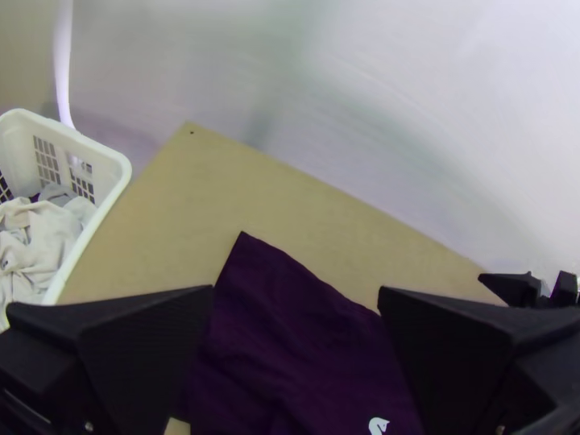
I'm trying to figure out if the point at <400, 72> or the point at <388, 358> is closer to the camera. Which? The point at <388, 358>
Is the white basket @ <118, 165> nearer the camera than the point at <80, 192>, or is it the reverse? The white basket @ <118, 165>
How far does the camera sit from the point at <132, 140>? 61.0 centimeters
Is the point at <424, 288> or the point at <471, 199> the nearer one? The point at <424, 288>
What is the depth value of the point at <167, 232>? 34.6 centimeters
